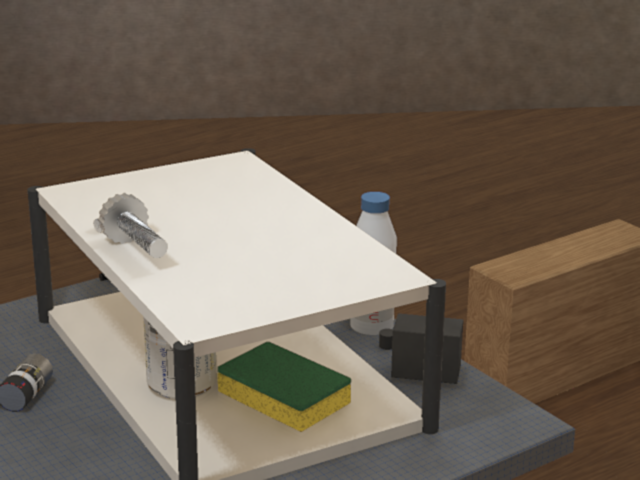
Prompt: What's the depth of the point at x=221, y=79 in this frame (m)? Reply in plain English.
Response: Around 4.56 m.

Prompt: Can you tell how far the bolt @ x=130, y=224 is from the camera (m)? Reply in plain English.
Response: I'd say 1.27 m.

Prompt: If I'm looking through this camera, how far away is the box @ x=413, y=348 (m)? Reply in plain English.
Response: 1.37 m or so.

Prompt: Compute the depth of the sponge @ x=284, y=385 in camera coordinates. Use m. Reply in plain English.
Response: 1.28 m or so.

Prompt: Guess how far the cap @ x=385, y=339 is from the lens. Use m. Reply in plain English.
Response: It's roughly 1.44 m from the lens.

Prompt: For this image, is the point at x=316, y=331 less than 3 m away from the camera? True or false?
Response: True.

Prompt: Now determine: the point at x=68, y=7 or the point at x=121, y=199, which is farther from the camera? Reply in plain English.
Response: The point at x=68, y=7 is farther.

